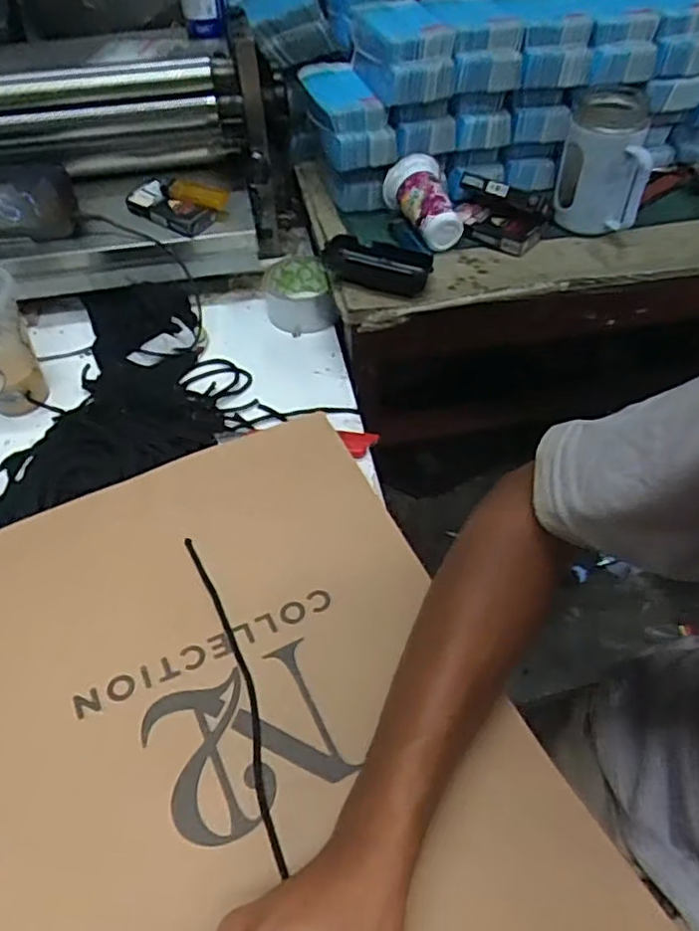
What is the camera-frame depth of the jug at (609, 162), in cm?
70.5
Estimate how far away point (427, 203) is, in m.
0.67
